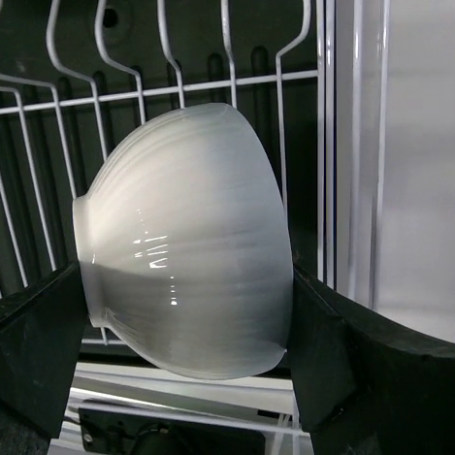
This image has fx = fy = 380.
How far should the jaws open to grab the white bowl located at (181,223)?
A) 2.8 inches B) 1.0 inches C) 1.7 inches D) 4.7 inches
A
